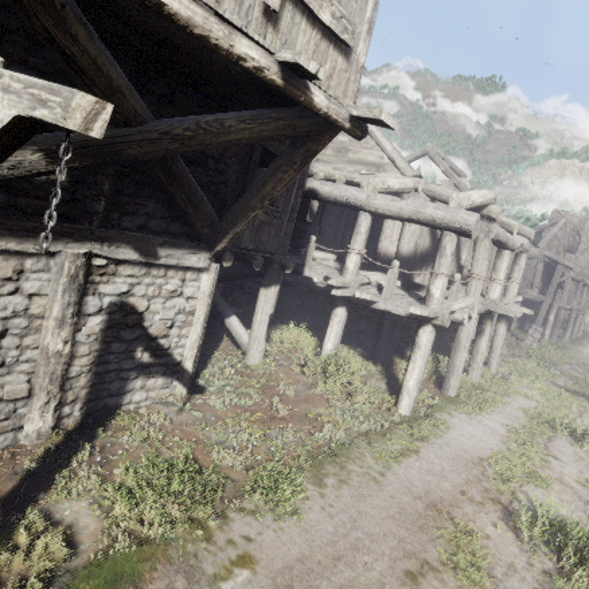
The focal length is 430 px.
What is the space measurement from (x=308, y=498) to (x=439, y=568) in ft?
6.43

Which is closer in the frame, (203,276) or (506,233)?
(203,276)

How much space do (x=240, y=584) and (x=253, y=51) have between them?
223 inches

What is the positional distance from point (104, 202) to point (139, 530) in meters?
4.20

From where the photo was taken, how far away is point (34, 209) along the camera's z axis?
18.7 feet

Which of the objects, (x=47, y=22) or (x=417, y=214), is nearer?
(x=47, y=22)

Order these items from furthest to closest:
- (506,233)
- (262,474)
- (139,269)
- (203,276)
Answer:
(506,233) > (203,276) > (139,269) > (262,474)

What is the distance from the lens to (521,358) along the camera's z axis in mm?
19057

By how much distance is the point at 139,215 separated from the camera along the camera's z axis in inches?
266

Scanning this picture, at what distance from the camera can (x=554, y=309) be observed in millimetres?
25642

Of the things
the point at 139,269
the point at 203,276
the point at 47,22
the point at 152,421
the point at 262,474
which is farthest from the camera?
the point at 203,276

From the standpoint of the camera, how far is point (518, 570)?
571 cm

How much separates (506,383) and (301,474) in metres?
9.46

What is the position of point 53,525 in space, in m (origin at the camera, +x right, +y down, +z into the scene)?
(-2.73, 2.65, 5.41)

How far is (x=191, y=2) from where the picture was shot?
12.9ft

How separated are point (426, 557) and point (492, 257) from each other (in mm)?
16453

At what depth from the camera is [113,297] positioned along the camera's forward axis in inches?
270

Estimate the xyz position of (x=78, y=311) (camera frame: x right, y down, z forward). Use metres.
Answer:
(-2.97, 0.23, 6.46)

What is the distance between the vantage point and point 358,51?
5.91 metres

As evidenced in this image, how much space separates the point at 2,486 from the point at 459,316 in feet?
29.1

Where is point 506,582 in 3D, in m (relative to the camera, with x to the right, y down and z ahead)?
(2.82, 3.81, 5.48)

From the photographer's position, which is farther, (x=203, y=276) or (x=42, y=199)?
(x=203, y=276)

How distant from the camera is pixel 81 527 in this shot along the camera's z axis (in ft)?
17.8
